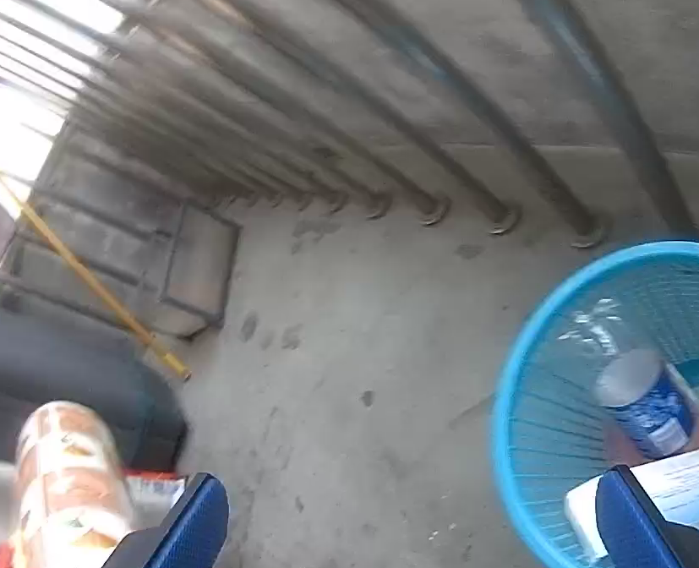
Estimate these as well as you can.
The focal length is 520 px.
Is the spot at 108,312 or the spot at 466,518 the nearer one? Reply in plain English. I'd say the spot at 466,518.
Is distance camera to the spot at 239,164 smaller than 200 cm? Yep.
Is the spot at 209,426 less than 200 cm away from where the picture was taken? Yep.
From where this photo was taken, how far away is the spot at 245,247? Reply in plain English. Close to 136.1 cm.
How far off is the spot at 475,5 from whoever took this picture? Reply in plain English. Somewhere near 49.8 cm.
